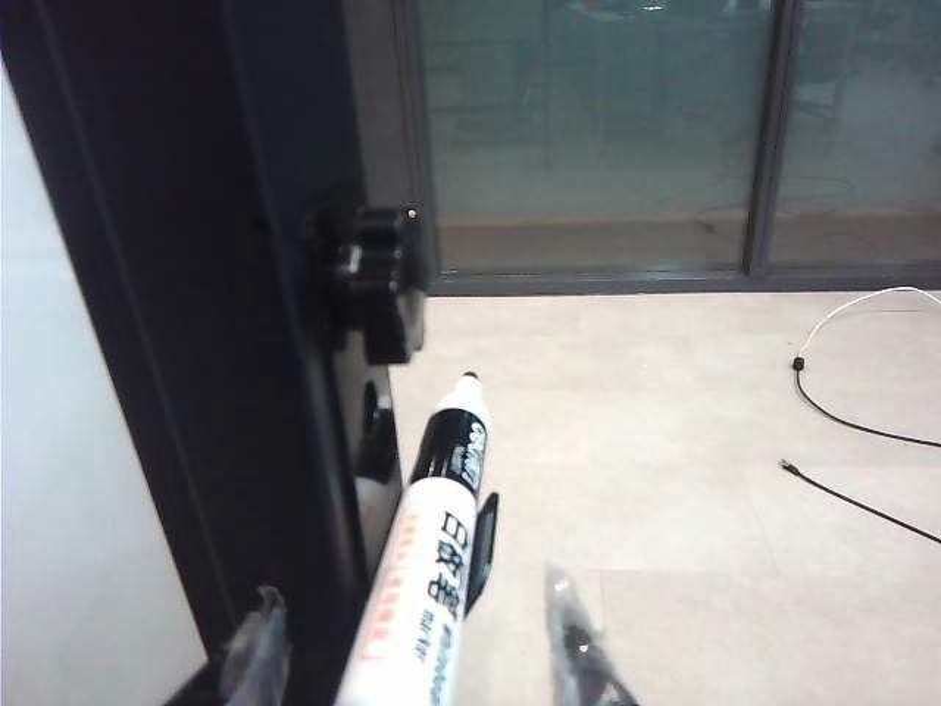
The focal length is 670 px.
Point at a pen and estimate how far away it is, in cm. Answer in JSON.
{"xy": [430, 567], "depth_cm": 10.5}
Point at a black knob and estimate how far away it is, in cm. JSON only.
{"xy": [377, 281], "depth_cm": 8.6}
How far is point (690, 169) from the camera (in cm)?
193.8
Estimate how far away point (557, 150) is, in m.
1.927
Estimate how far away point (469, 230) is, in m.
2.061
